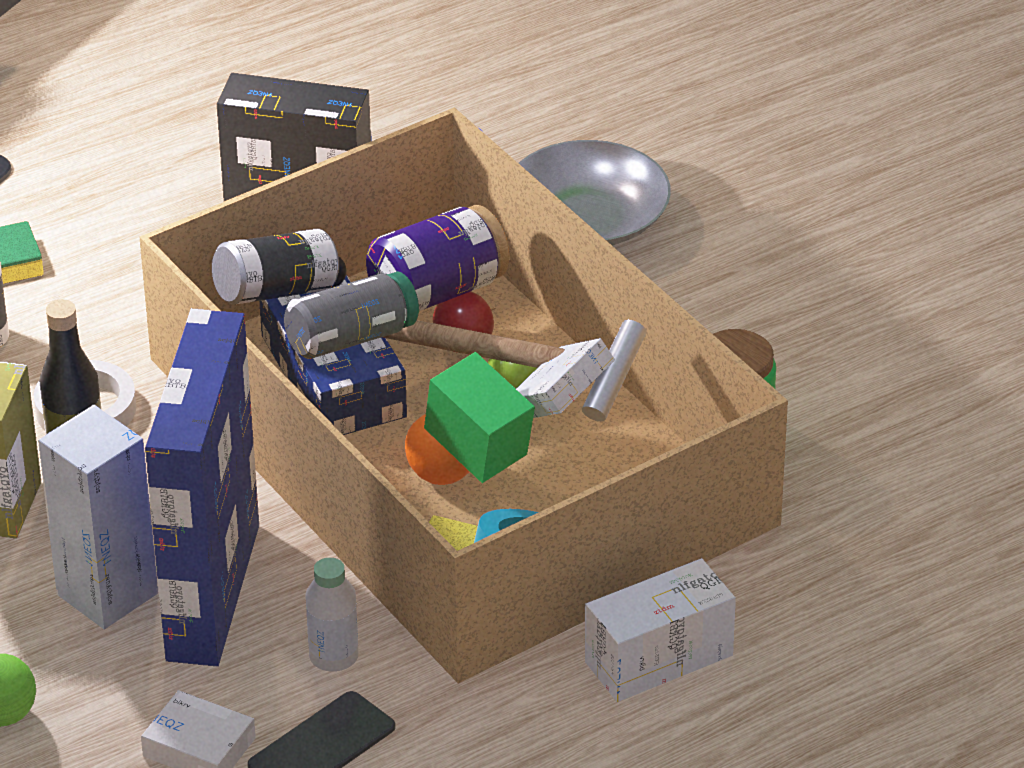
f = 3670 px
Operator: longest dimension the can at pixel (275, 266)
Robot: 0.13 m.
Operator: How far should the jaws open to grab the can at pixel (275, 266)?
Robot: 0.06 m.
